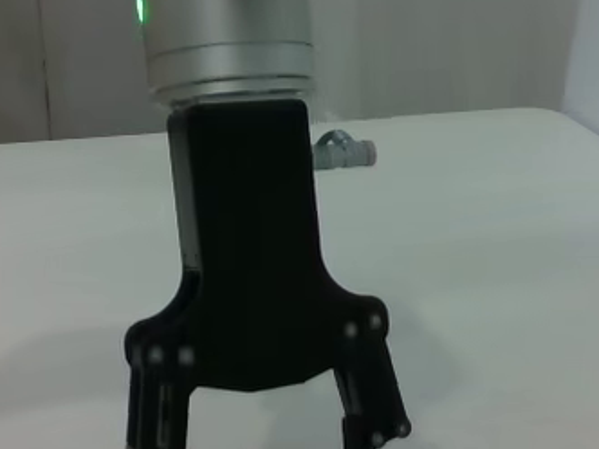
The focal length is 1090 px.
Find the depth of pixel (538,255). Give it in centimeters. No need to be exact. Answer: 65 cm
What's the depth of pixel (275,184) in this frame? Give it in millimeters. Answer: 327 mm
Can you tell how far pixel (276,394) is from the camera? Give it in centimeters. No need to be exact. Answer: 51 cm
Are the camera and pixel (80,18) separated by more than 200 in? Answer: no
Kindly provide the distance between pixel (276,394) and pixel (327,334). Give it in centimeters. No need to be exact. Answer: 18 cm
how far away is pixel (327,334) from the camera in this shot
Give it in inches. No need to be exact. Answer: 13 in
